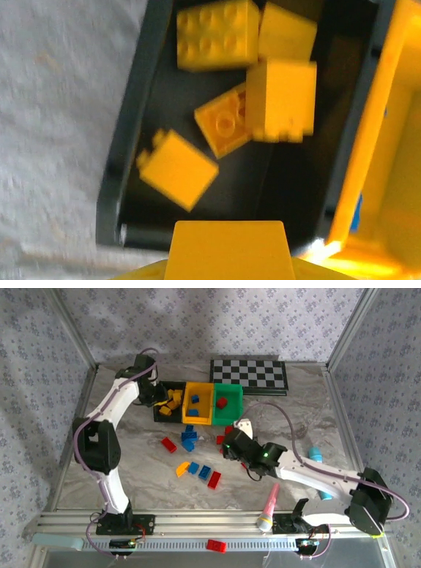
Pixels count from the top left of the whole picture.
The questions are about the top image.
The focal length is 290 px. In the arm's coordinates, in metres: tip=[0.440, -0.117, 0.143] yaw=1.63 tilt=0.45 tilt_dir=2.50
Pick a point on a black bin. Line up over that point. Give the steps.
Black bin: at (128, 137)
Spot straight below the gripper: (184, 209)
Gap right in the picture: about -0.030 m
Gap up in the picture: about 0.044 m
Picture right, in the arm's axes = (cos(yaw), sin(yaw)) = (cos(1.63), sin(1.63)) = (-0.059, 0.998)
Picture up, in the arm's axes = (-sin(yaw), cos(yaw)) = (-0.998, -0.059)
Move = gap right * picture right + gap up * picture up = -0.030 * (-0.059, 0.998) + 0.044 * (-0.998, -0.059) = (-0.042, -0.033) m
Target = tip + move = (0.440, -0.117) + (-0.042, -0.033) = (0.398, -0.150) m
Distance to move = sqrt((-0.042)^2 + (-0.033)^2) = 0.053 m
Already lined up (within 0.02 m)? 0.053 >= 0.02, so no
